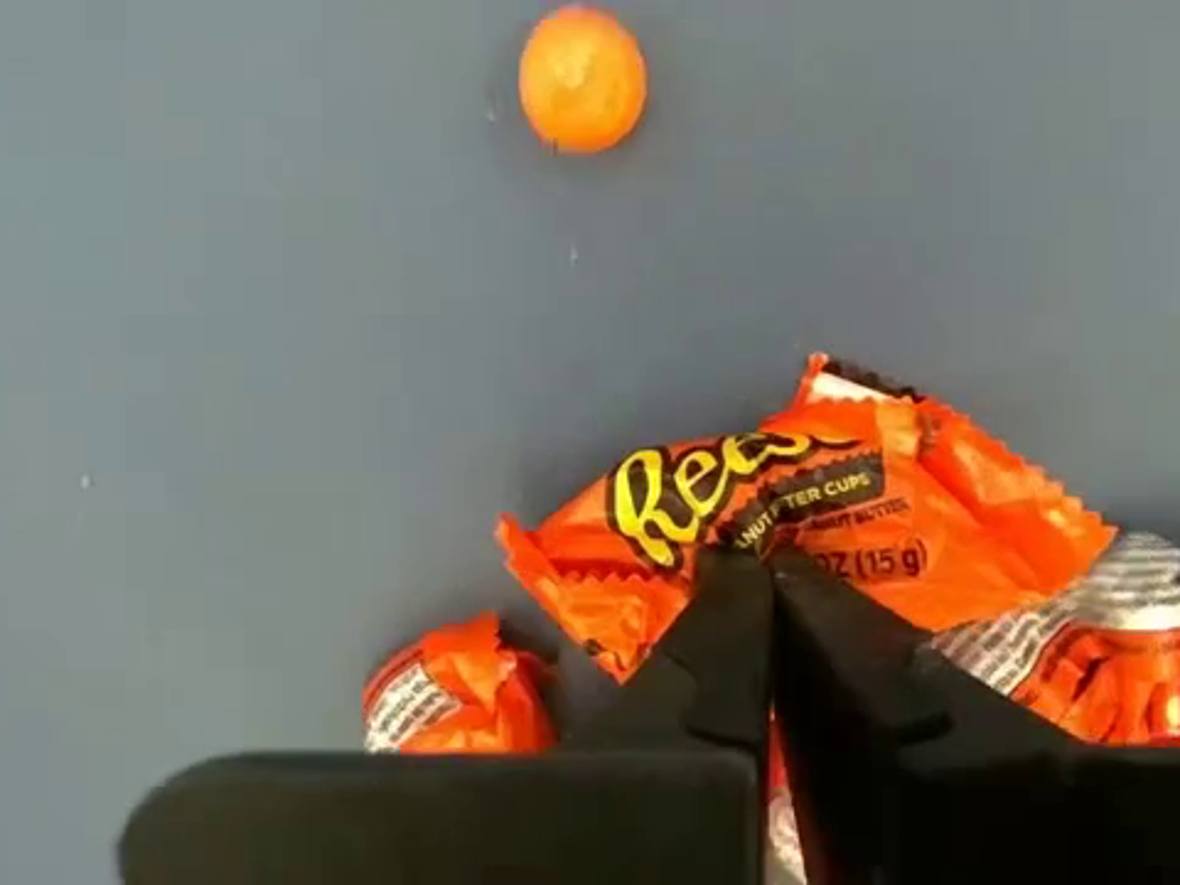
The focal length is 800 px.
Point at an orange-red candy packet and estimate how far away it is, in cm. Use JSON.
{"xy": [448, 696], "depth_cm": 11.5}
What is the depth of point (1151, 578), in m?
0.116
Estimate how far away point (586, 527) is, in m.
0.107
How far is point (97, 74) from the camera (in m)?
0.086
